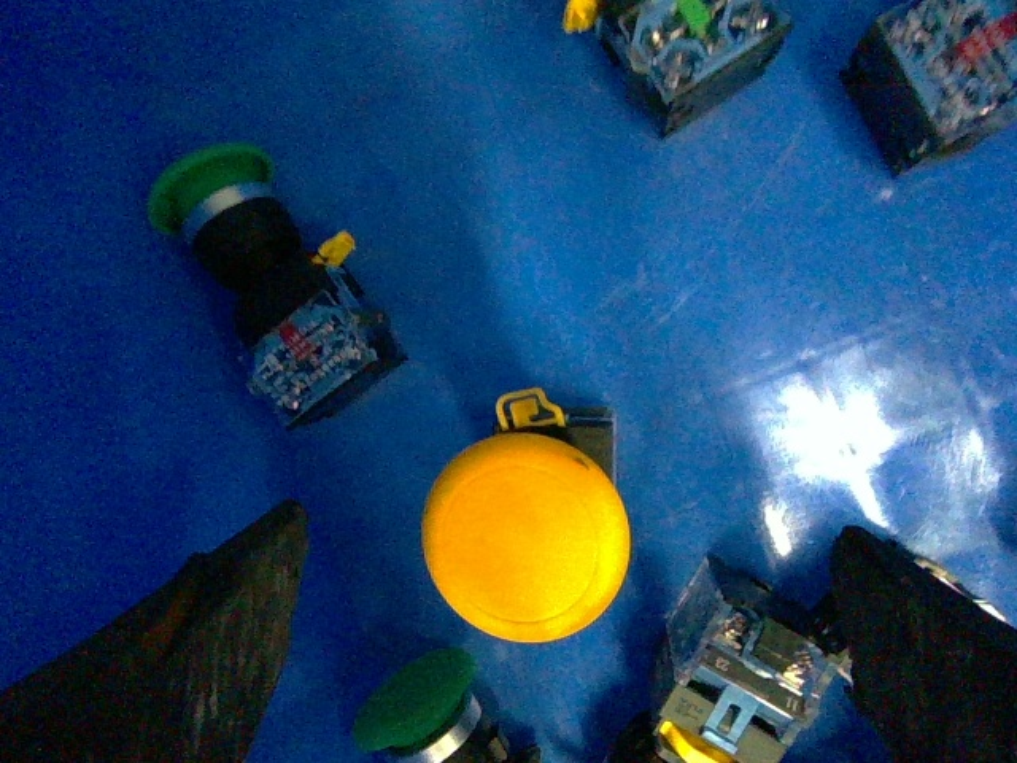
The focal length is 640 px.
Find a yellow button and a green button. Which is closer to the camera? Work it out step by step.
Yellow button: at (526, 536), depth: about 10.8 cm
Green button: at (417, 697), depth: about 17.2 cm
Depths: 10.8 < 17.2
Closer: yellow button
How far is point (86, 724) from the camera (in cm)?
6.1
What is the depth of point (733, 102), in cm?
17.3
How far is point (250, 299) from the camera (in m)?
0.17
